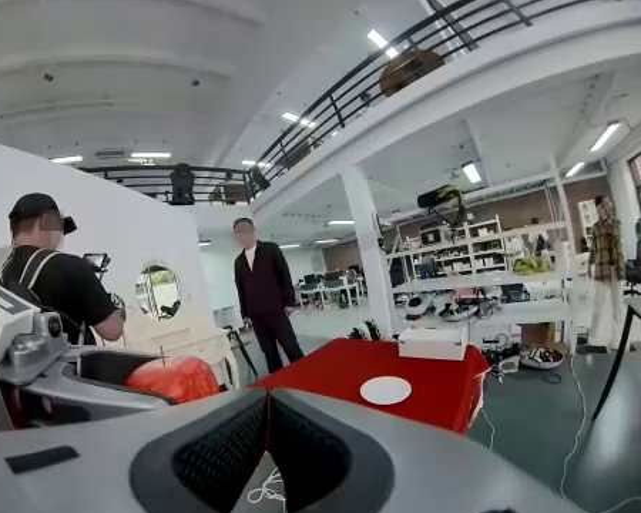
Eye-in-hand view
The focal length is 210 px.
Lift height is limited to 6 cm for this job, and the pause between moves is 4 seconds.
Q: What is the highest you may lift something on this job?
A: 6 cm.
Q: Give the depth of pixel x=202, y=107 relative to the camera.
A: 4.46 meters
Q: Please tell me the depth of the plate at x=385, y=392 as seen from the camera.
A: 0.59 meters
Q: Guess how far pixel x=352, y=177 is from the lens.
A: 2.79 meters
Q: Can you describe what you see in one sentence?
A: I see a large indoor workspace with a railed upper level, a person in a dark suit standing near a table, another person in a black cap holding camera gear, and shelves full of equipment.
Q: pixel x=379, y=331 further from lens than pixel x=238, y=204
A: nope
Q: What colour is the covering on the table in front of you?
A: Red.
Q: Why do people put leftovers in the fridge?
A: The cold slows the growth of germs, so the food stays safe to eat for longer.
